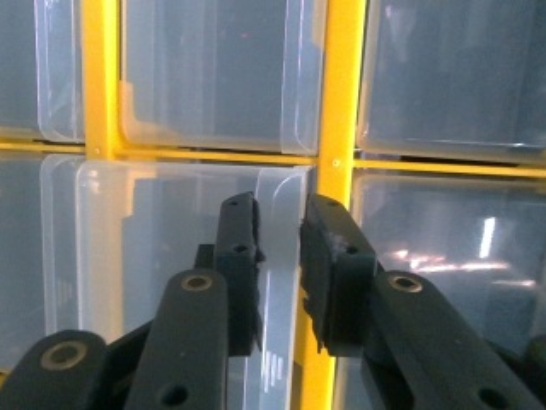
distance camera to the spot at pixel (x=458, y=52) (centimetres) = 12.9
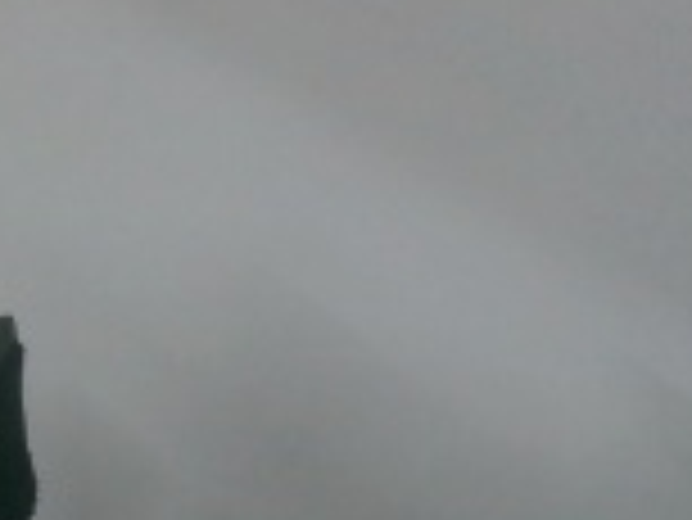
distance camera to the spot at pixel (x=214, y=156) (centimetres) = 16.3
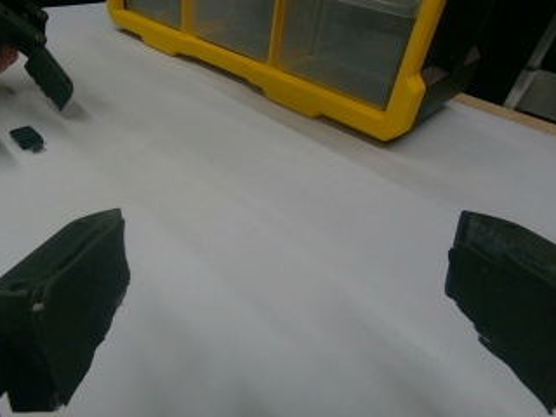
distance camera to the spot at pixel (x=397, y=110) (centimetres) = 27.7
